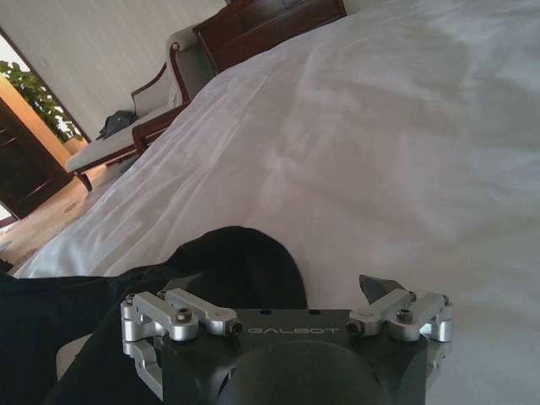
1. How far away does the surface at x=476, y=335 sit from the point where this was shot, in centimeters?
17.5 centimeters
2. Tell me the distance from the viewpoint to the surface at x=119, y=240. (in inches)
18.3 inches
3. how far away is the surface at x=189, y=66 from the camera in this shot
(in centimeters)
276.2 centimeters
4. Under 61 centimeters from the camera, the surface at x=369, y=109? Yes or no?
Yes
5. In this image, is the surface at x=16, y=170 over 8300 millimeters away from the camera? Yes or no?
No
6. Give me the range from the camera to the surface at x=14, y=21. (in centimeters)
334.6 centimeters
